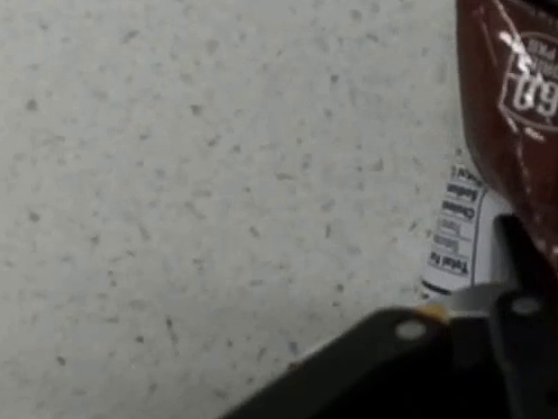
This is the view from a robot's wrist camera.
What's the depth of the spot at (292, 262) in this frame?
Answer: Roughly 199 millimeters from the viewpoint.
how far apart the spot at (320, 34) and the spot at (226, 29)
Answer: Around 21 millimeters, point to point.
how far is it the spot at (381, 245) to the spot at (46, 61)
Answer: Just about 87 millimeters.
how far the spot at (428, 209) from the spot at (292, 262)
Answer: I get 35 millimeters.
Work out how far the spot at (226, 29) is from the camera's viewpoint.
Answer: Roughly 189 millimeters.
